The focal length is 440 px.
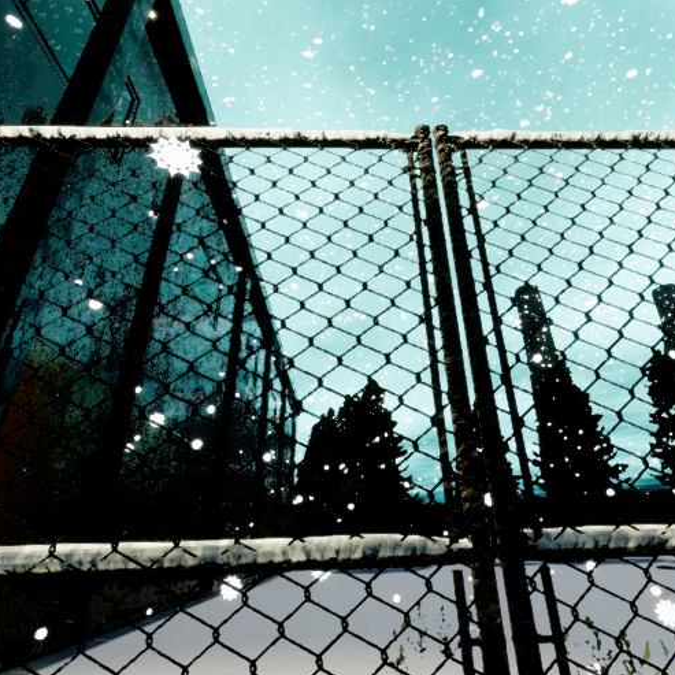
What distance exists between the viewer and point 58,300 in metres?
9.22

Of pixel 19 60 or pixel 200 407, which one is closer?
pixel 19 60

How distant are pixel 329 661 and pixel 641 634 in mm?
5432

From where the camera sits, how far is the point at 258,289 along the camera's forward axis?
26452 mm

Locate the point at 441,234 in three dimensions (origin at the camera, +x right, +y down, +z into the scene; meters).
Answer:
(0.40, -0.40, 1.63)

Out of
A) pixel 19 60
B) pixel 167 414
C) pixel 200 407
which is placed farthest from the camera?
pixel 200 407

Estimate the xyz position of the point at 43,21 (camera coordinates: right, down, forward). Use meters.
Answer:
(-5.79, -6.29, 8.60)

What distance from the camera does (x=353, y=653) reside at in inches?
291

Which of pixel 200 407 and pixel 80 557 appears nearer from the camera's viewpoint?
pixel 80 557

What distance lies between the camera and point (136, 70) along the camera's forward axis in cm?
1219

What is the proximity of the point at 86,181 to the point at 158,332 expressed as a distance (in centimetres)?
1125

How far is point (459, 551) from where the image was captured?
1.20 m

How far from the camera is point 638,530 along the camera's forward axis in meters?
1.20

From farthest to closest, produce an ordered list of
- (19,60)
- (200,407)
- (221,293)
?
(221,293) → (200,407) → (19,60)

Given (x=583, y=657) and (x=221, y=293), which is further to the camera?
(x=221, y=293)

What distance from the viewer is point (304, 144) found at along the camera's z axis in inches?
73.2

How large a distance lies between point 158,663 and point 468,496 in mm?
8369

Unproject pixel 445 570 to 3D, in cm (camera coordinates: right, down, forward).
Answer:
(689, 1443, 2828)

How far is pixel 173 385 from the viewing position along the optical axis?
1547cm

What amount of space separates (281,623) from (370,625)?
1036 cm

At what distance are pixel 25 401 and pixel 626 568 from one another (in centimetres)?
2626

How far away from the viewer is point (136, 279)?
12559mm

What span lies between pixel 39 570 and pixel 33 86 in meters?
10.1
